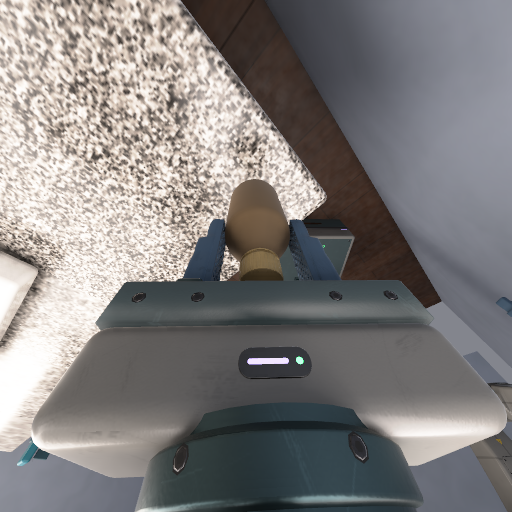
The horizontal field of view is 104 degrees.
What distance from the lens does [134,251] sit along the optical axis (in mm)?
375

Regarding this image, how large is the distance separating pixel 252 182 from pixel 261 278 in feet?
0.380

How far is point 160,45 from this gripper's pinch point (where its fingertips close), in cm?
24.4

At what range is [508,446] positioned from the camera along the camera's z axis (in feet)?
1.613

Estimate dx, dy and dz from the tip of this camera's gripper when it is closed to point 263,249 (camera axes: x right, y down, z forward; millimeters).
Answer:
(4, 17, -43)

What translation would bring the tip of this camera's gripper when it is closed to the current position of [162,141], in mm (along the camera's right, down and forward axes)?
(-130, -136, 110)

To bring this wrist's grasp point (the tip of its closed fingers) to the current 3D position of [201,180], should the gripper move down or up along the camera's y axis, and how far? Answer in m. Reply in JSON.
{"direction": "up", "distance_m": 0.095}

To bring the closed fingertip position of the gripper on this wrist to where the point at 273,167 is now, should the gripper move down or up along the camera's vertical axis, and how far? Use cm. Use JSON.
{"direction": "up", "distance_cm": 11.1}

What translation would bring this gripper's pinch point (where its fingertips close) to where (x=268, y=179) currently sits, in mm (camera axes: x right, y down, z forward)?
(18, -97, 144)

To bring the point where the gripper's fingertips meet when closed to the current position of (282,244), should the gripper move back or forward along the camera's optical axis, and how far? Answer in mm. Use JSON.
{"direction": "back", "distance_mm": 23}

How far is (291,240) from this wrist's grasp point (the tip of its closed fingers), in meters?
0.031

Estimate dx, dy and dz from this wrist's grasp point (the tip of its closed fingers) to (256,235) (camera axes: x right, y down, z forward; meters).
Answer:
(-0.001, 0.008, -0.033)

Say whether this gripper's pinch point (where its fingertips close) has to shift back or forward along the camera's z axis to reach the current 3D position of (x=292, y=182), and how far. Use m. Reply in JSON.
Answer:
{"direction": "forward", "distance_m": 0.148}

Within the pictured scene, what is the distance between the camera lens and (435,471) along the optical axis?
7.100 feet

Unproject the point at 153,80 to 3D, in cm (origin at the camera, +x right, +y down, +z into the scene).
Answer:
(-12.2, -20.9, 23.6)

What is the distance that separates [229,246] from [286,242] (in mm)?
42

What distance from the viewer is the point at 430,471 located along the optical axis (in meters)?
2.187

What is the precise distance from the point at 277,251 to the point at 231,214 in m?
0.047

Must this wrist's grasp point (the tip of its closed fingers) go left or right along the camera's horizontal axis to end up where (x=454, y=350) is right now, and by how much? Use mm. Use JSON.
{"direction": "right", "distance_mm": 55}

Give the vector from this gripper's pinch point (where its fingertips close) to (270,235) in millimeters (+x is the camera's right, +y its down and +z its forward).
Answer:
(9, 8, -31)
